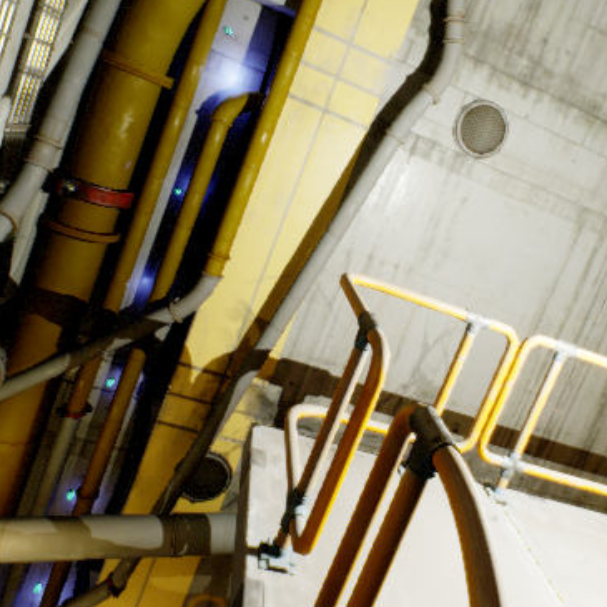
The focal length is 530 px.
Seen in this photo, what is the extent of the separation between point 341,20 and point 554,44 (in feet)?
10.2

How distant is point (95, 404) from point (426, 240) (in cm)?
549

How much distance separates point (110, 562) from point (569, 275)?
27.1 ft

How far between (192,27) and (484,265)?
5.36 metres

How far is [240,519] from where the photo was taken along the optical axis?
3303 millimetres

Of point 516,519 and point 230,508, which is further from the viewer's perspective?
point 230,508

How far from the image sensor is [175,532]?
7453mm

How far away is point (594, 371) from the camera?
8528mm

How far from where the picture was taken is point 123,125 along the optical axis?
6.76 metres

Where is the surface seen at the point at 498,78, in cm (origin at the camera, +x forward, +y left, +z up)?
(701, -278, 321)

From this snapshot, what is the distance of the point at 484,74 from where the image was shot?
6976mm

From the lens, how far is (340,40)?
676 cm

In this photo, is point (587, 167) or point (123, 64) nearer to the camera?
point (123, 64)

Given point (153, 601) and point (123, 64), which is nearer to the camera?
point (123, 64)

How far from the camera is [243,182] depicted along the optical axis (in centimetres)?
687

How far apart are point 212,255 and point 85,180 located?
1.78m

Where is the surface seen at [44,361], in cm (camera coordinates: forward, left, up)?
(754, 330, -69)

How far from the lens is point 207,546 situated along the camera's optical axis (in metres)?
7.47

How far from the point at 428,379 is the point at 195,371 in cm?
350

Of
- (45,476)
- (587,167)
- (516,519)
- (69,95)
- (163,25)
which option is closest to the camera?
(516,519)

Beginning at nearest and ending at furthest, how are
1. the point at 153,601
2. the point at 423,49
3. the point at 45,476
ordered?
the point at 423,49 < the point at 45,476 < the point at 153,601

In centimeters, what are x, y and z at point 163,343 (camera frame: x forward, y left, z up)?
(837, 201, -53)

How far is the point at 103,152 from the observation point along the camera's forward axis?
681cm
